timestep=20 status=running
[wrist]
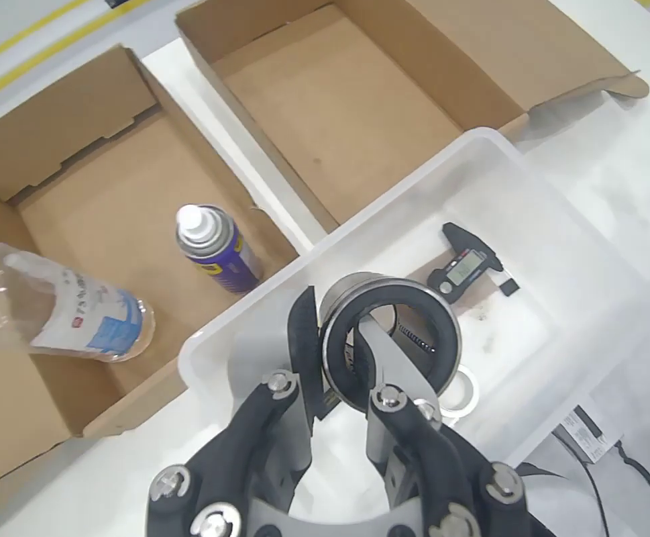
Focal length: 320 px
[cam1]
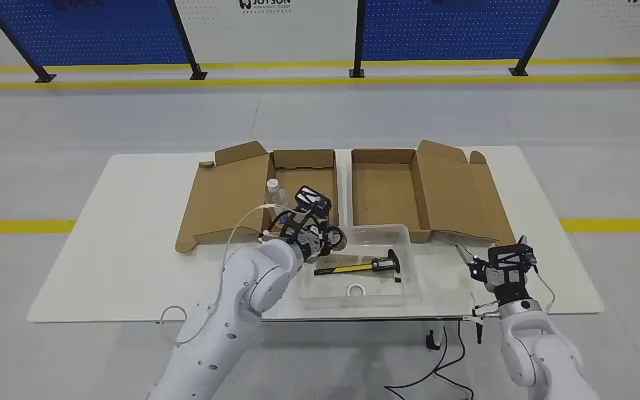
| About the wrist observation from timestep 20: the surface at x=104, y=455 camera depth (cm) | 27.0 |
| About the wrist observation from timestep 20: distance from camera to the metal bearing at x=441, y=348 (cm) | 12.6 |
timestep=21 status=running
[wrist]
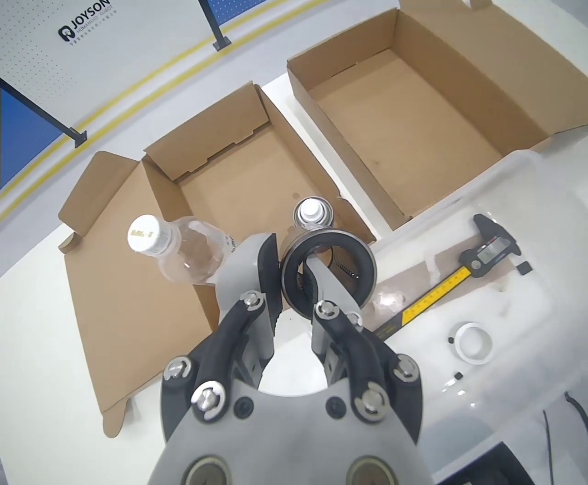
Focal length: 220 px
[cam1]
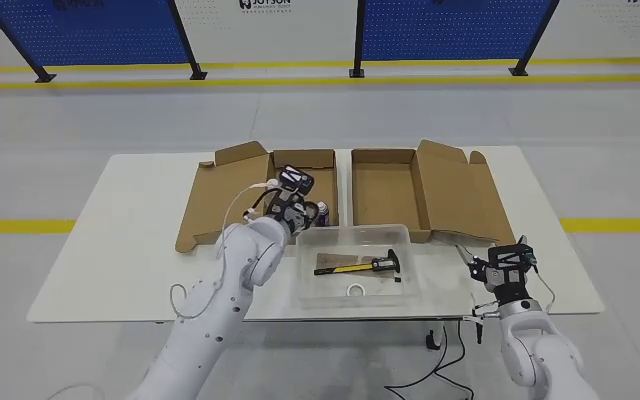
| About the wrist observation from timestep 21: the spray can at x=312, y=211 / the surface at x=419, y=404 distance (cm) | 17.4 |
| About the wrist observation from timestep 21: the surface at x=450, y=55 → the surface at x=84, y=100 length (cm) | 254.3 |
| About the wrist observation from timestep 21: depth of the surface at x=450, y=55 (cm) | 29.5 |
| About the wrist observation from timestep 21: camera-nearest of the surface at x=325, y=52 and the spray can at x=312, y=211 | spray can at x=312, y=211 |
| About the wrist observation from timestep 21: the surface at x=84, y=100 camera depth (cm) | 165.6 |
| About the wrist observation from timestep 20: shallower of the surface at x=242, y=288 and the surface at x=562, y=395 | surface at x=562, y=395 |
